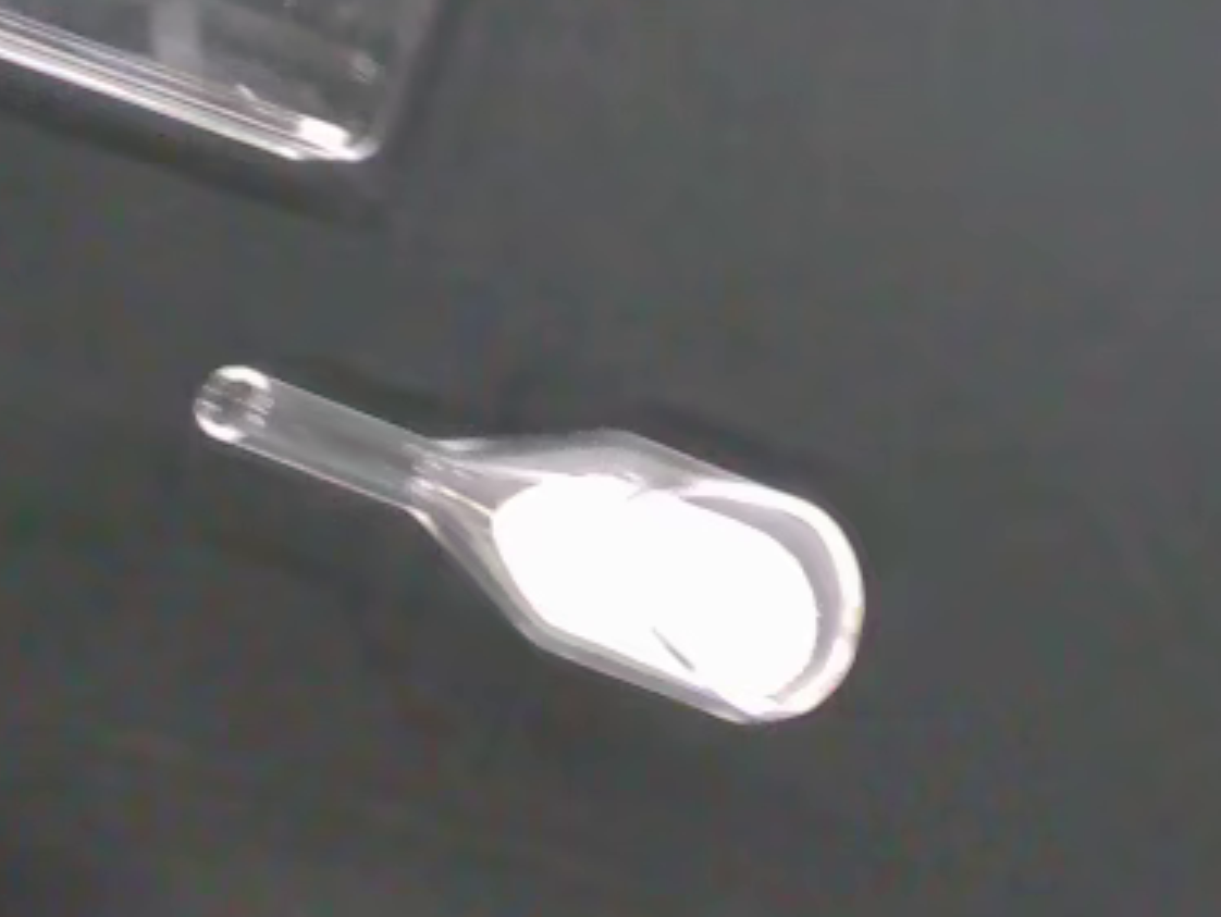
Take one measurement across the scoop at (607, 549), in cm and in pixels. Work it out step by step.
Real size ≈ 10.9 cm
Edges: (201, 395), (857, 645)
Apparent size = √((857 - 201)² + (645 - 395)²) = 702 px
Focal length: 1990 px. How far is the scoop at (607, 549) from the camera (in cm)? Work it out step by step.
Distance from the camera = focal length · real size / apparent size = 1990 · 10.9 / 702 = 30.9 cm
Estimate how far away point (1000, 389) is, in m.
0.342
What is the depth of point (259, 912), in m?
0.292
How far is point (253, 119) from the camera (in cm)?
32.3
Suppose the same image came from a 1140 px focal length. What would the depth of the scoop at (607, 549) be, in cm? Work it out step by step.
Distance from the camera = focal length · real size / apparent size = 1140 · 10.9 / 702 = 17.7 cm
